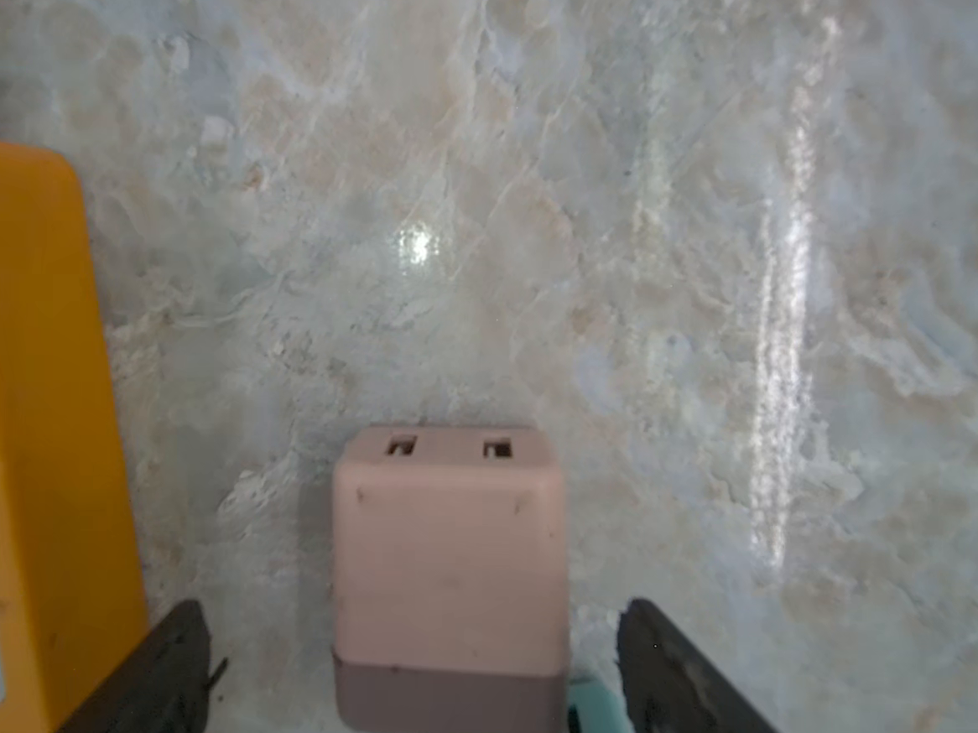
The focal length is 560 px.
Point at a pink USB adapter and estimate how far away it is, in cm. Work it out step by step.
Location: (450, 574)
Opposite edges: (332, 587), (568, 587)
Apparent size = 568 - 332 = 236 px
True size: about 4.0 cm
Depth = focal length * true size / apparent size = 560 * 4.0 / 236 = 9.5 cm
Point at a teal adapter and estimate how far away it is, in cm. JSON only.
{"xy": [590, 714], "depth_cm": 11.2}
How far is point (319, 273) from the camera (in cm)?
11.8
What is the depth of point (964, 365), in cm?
10.4
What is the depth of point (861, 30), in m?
0.101
